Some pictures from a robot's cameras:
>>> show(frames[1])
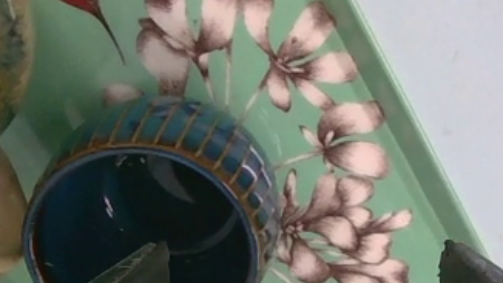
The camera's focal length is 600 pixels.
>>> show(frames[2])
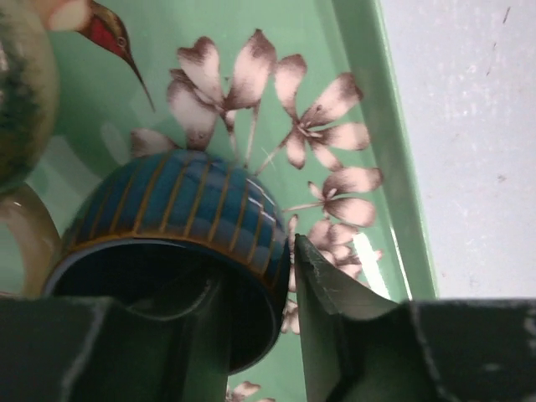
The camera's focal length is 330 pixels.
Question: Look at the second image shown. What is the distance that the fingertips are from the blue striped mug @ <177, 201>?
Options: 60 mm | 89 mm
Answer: 60 mm

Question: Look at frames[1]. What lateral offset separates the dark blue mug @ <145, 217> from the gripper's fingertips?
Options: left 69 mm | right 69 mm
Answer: left 69 mm

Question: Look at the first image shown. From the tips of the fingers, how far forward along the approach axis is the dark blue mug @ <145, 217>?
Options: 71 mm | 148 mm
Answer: 71 mm

